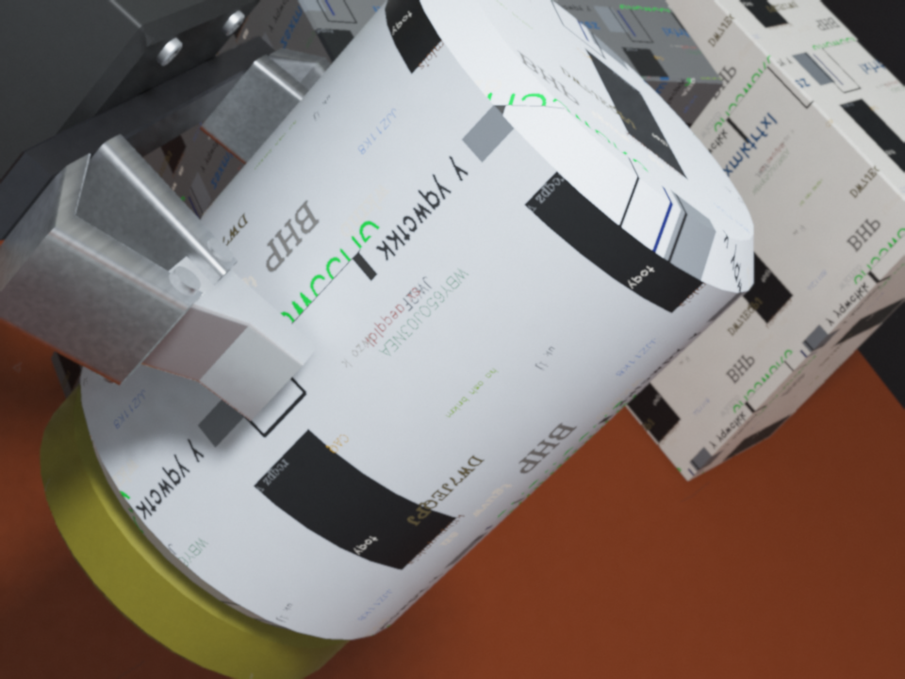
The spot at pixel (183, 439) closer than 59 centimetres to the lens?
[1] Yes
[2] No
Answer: [1] Yes
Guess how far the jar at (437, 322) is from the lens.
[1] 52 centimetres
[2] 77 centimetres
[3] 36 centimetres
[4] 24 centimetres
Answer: [4] 24 centimetres
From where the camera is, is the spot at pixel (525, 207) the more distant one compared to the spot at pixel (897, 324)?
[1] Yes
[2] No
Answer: [2] No
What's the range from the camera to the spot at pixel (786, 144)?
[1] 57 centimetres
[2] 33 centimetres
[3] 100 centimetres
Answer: [1] 57 centimetres
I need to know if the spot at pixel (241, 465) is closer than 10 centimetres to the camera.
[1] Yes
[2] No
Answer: [2] No
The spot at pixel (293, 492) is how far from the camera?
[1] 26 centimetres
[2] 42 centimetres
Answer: [1] 26 centimetres
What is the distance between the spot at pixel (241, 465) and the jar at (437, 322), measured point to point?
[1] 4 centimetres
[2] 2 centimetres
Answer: [1] 4 centimetres
